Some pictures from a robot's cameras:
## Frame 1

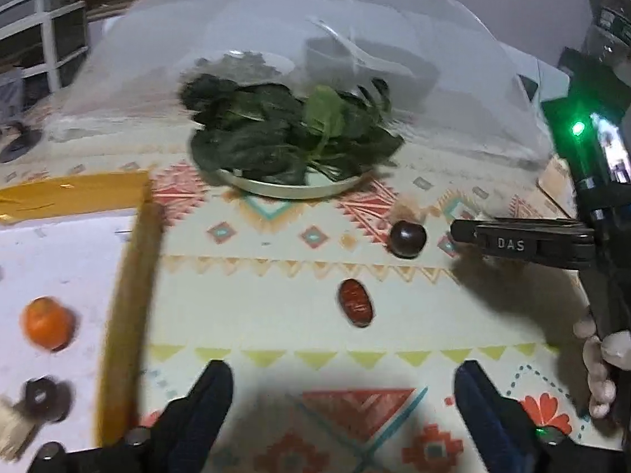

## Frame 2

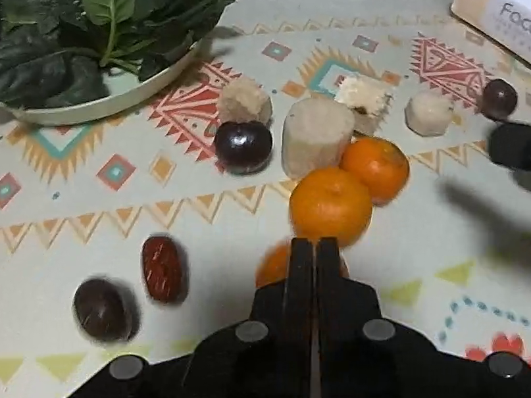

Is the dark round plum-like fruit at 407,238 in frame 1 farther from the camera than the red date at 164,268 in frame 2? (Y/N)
Y

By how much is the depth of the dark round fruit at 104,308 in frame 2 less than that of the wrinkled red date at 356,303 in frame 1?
0.081 meters

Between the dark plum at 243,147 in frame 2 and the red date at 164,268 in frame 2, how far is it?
about 0.072 meters

